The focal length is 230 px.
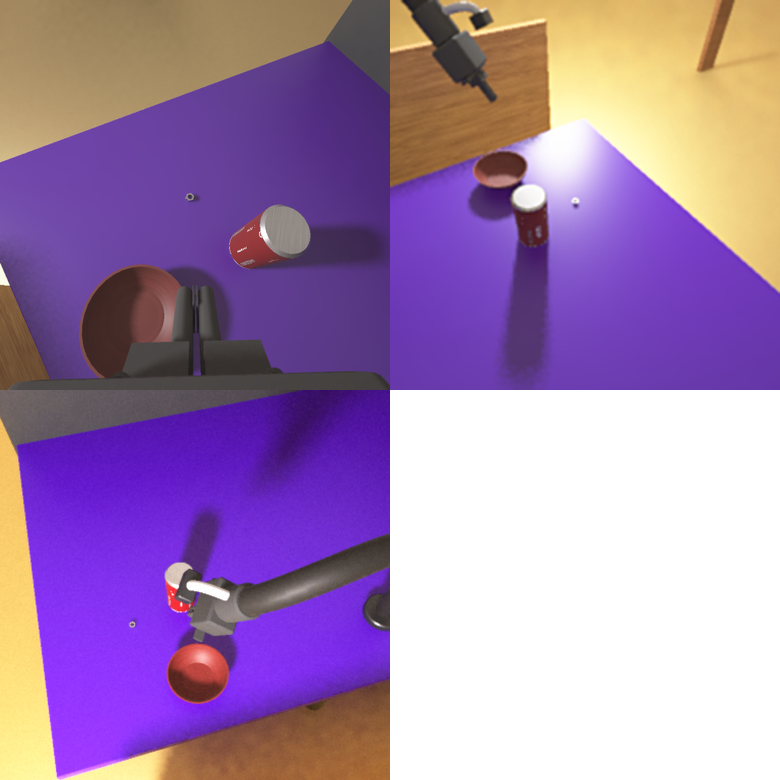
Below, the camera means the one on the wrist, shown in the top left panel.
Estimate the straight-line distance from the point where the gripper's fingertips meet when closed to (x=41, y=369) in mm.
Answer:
914

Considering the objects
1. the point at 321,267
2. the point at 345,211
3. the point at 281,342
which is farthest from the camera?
the point at 345,211

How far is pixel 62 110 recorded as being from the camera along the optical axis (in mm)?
1238

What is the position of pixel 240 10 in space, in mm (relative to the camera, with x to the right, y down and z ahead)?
(391, -1604, 1985)

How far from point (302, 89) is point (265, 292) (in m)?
0.504

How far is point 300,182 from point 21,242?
484 millimetres

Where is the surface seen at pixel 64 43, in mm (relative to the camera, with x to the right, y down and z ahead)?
(-821, -958, 1441)

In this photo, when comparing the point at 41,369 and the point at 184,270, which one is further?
the point at 41,369

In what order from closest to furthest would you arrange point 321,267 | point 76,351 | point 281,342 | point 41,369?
point 76,351, point 281,342, point 321,267, point 41,369

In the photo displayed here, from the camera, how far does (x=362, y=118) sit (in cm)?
57.6

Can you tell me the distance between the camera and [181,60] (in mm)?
1580

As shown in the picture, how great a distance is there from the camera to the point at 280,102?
54.4cm

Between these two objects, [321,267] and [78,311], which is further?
[321,267]

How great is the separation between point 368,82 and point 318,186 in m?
0.433

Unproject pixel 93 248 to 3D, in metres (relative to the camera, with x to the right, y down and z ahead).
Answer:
(-0.150, 0.079, 0.335)

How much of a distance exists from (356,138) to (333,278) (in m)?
0.350

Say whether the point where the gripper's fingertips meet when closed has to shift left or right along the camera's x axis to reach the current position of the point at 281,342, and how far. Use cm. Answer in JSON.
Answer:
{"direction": "right", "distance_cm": 12.6}

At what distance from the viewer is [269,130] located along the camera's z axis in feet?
1.642

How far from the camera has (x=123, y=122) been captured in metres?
0.436

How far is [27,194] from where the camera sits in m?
0.349

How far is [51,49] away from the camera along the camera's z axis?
140.1cm

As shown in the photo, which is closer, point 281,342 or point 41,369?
point 281,342

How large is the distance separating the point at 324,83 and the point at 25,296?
77.3 centimetres

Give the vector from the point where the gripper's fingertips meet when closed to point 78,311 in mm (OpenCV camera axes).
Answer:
(-154, 103, 188)

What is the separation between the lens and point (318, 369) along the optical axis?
32.6cm

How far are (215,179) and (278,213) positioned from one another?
16.8cm
